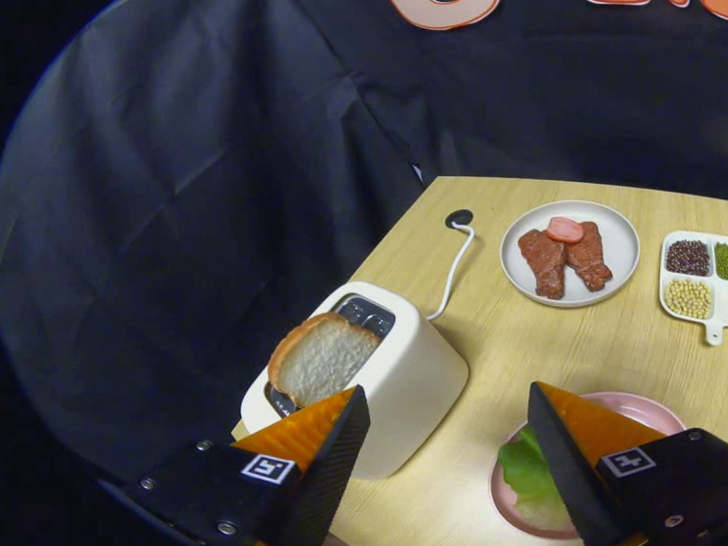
<question>Depth reading at the point at (215, 110) (centimetres)?</question>
<answer>68.7 cm</answer>
<question>Need to know if the point at (218, 371) is further from the camera than the pink plate at pixel (642, 409). (yes/no)</question>
<answer>yes</answer>
<question>distance from camera to the point at (377, 220) (centimetres)?</question>
<answer>109.2 cm</answer>
<question>How much is the distance from the table at pixel (497, 355) to the pink plate at pixel (642, 409) (centimetres)?</question>
<answer>19.9 cm</answer>
<question>Distance between the point at (369, 201) and the point at (257, 106) please
Use centimetres.</question>
<answer>52.1 cm</answer>
<question>Compute the depth of the point at (257, 106) in camera coordinates. Use centimetres.</question>
<answer>77.0 cm</answer>
